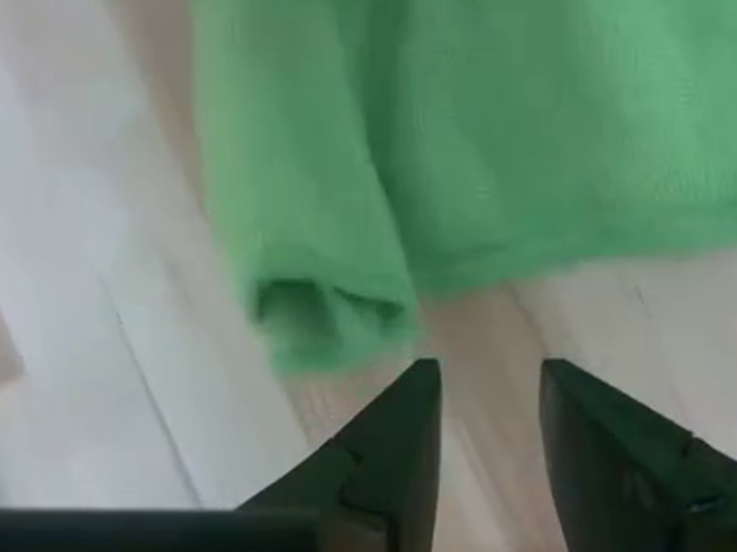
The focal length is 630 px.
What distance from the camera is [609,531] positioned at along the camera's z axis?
73 millimetres

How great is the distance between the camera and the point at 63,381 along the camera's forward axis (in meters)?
0.223

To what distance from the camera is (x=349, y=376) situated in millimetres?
188

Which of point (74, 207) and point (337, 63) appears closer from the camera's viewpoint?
point (337, 63)

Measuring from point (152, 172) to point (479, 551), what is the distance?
0.152 m

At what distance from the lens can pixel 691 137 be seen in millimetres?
149

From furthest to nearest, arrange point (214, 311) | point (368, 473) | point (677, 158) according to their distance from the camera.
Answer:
point (214, 311) > point (677, 158) > point (368, 473)

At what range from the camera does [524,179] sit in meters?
0.167

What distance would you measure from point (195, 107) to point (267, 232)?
60 mm

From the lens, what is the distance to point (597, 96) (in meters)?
0.156

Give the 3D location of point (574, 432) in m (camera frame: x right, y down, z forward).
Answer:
(0.028, 0.021, 0.084)

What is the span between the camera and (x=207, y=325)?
203 millimetres

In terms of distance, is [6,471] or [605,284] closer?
[605,284]

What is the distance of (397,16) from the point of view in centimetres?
17.5

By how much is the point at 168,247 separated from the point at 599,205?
0.132 m

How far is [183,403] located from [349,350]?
0.206 ft

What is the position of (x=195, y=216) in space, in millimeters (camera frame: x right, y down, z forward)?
(-53, -19, 203)

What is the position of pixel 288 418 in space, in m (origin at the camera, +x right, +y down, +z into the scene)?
(-0.024, 0.043, 0.195)

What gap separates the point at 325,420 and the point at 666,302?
10.2 cm

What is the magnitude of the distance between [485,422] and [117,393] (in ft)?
0.401

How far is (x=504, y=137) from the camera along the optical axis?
168mm

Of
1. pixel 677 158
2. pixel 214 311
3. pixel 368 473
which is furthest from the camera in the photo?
pixel 214 311

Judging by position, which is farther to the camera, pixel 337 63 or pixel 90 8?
pixel 90 8
